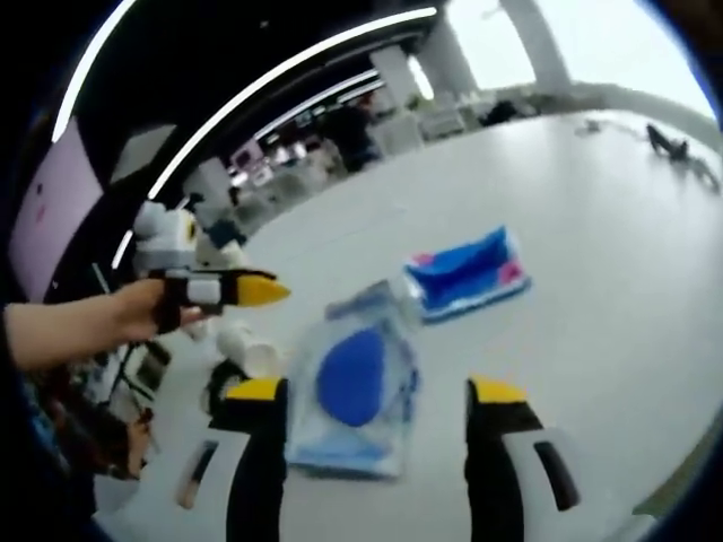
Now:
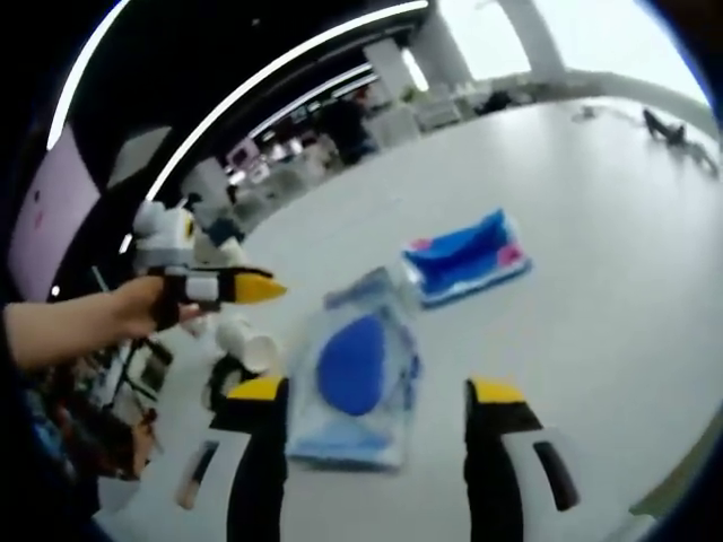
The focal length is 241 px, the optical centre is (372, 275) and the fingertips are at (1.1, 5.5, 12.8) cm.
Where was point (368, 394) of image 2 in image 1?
[368, 406]
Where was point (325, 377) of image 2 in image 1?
[325, 388]
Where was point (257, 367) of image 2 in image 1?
[256, 374]
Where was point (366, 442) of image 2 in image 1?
[365, 452]
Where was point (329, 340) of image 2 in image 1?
[329, 351]
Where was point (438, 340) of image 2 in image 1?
[439, 355]
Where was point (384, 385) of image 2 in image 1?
[384, 398]
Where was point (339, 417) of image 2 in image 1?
[338, 427]
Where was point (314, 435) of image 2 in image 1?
[313, 444]
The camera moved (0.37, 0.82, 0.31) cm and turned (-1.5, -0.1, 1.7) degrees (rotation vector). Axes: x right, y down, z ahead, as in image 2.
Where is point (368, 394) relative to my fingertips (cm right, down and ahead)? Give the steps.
In image 1: (368, 406)
Lens distortion: too large to triangulate
Depth by eye: about 19.3 cm
Right of the camera: about -0.3 cm
Down from the camera: about 10.5 cm
Offset = (right, down, depth) - fingertips = (-0.3, 10.5, 19.3) - (1.1, 5.5, 12.8) = (-1.4, 5.0, 6.5) cm
If I closed now, would that point be between the fingertips? no
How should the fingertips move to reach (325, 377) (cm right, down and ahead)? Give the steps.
In image 1: (325, 388)
Lens distortion: small
With the camera's turn undone = (325, 388) rotated by (1.5, 0.1, -1.7) degrees = (329, 382)
Parallax in y = 382 - 377 = 5 px, too small to triangulate
Depth by eye: about 22.5 cm
Right of the camera: about -4.7 cm
Down from the camera: about 10.4 cm
Offset = (right, down, depth) - fingertips = (-4.7, 10.4, 22.5) - (1.1, 5.5, 12.8) = (-5.8, 4.9, 9.7) cm
If I closed now, would that point be between the fingertips? no
